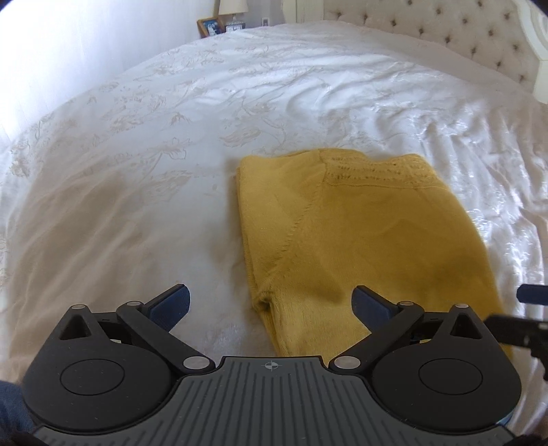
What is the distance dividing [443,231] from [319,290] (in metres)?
0.12

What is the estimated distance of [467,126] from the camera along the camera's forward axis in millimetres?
386

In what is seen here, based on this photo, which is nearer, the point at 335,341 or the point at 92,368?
the point at 92,368

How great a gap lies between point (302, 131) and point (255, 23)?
1.68 meters

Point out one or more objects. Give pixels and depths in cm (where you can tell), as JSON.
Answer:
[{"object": "white bedspread", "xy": [171, 144], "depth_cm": 31.1}, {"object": "mustard-yellow knit garment", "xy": [360, 233], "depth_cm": 18.9}, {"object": "tufted headboard", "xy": [445, 37]}]

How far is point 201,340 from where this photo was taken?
16.2cm

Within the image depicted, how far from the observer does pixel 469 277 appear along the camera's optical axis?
157 millimetres

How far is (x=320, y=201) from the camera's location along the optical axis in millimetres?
213

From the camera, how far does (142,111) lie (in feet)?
1.27

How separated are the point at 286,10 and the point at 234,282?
1.71 meters

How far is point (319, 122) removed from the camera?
35.5cm

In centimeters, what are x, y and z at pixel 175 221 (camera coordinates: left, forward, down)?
(8.9, 22.6, -0.7)

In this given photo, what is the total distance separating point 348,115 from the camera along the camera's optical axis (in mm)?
373

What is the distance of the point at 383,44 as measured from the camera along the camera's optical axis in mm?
727

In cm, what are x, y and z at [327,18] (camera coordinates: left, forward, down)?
(-33.0, 109.2, -123.3)

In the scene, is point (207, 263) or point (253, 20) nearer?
point (207, 263)

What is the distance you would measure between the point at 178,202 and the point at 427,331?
0.23m

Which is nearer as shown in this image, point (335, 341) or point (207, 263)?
point (335, 341)
